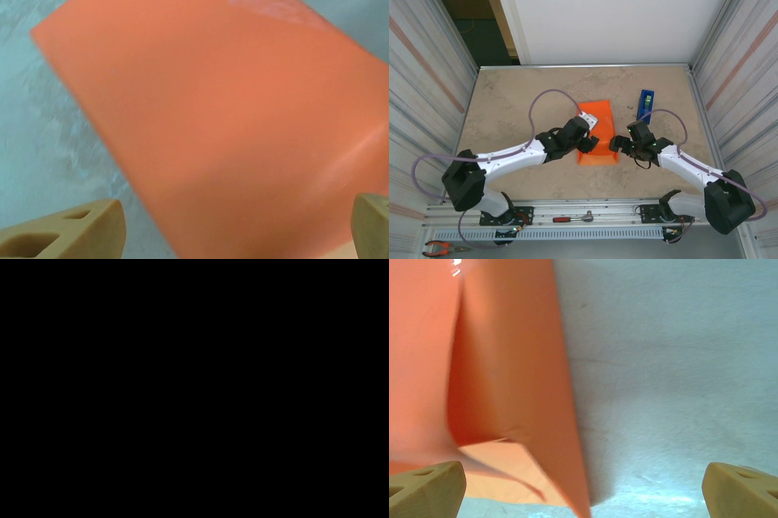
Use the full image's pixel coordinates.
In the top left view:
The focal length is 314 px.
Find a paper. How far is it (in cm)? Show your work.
Location: (220, 105)
Edge pixels: (128, 177), (343, 34)
Apparent span = sqrt((343 - 128)^2 + (177 - 34)^2) = 258 px
Physical span ≈ 14.5 cm
Depth = focal length * physical span / apparent span = 314 * 14.5 / 258 = 17.6 cm
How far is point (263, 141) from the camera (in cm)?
16.3
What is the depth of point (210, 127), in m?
0.169
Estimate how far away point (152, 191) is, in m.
0.161
